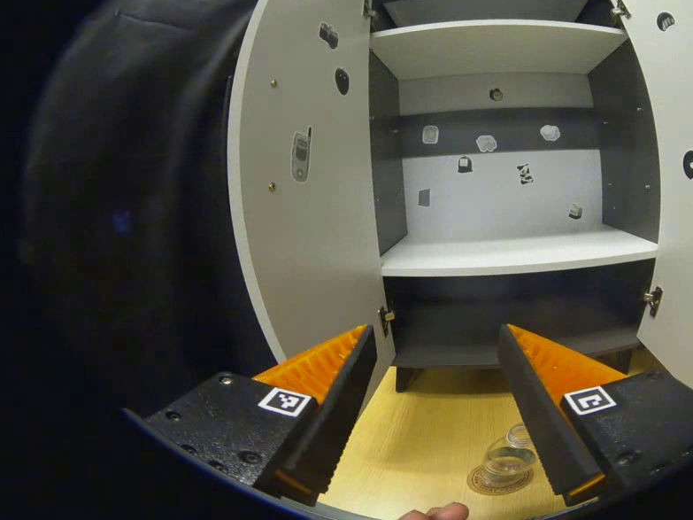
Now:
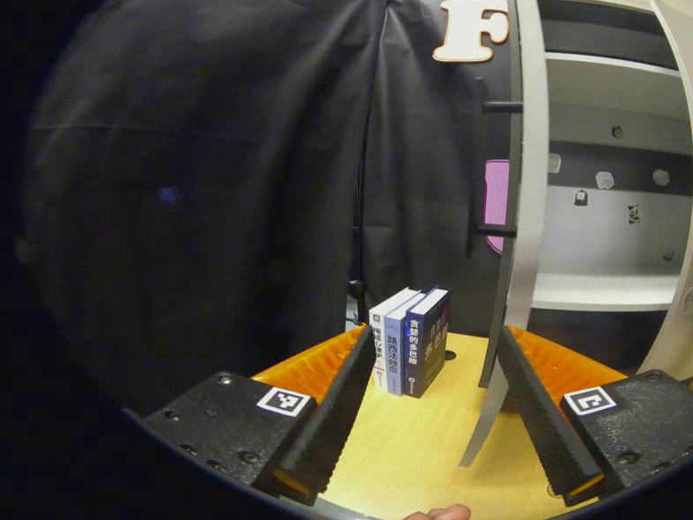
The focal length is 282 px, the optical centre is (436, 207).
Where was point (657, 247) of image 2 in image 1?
[558, 205]
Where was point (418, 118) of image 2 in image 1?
hidden
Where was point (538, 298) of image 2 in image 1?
[401, 265]
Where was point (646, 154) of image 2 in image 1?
[530, 111]
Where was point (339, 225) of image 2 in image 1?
hidden
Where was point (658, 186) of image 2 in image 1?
[549, 142]
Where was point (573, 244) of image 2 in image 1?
[465, 212]
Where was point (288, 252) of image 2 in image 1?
[206, 254]
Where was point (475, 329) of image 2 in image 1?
hidden
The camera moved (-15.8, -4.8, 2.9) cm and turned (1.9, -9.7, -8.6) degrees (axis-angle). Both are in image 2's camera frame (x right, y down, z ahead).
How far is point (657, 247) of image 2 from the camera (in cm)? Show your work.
Match in image 1: (558, 205)
Lens distortion: too large to triangulate
Depth ≈ 55.9 cm
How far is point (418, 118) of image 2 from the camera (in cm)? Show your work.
Match in image 1: hidden, so can't triangulate
Depth ≈ 77.2 cm
